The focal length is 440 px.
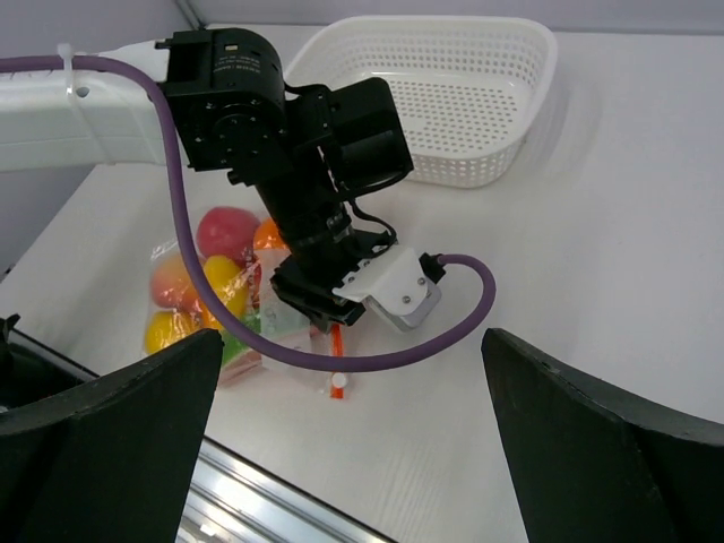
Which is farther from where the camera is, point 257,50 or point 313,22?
point 313,22

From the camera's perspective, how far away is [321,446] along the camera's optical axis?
0.45m

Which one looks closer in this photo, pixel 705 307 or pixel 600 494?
pixel 600 494

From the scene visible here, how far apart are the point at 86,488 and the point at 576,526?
9.1cm

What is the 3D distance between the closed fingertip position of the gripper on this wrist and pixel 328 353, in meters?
0.33

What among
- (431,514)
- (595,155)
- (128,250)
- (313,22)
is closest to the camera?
(431,514)

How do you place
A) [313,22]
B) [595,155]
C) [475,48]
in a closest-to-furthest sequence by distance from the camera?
[595,155]
[475,48]
[313,22]

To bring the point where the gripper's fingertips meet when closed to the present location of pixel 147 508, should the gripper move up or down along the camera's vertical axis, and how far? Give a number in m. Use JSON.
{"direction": "down", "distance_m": 0.032}

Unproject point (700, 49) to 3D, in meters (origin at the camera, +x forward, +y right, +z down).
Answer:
(0.558, 0.431, -0.287)

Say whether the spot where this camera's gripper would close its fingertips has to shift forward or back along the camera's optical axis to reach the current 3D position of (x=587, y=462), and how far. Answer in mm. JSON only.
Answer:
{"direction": "back", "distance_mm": 66}

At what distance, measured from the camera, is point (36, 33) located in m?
0.73

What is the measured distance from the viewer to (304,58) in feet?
2.12

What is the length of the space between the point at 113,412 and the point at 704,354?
479 mm

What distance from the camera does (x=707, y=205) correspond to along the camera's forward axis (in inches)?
18.18

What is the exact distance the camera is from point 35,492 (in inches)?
2.49

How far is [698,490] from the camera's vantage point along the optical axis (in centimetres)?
5.7

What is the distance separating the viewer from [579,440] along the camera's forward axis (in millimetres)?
86

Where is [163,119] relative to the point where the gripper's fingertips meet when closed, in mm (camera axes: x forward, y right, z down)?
(92, -105, -105)

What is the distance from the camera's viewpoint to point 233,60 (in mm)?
253

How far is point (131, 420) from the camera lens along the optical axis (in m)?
0.09

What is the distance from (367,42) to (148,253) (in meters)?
0.46

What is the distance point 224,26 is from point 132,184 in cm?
41.6

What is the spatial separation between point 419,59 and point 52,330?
2.196ft

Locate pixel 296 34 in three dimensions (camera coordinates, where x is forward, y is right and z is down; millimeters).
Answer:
(827, -122, -453)

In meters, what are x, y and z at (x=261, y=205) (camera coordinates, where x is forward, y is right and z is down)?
(0.637, -0.144, -0.101)

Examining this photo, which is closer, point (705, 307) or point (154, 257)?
point (705, 307)

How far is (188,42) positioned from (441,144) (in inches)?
15.66
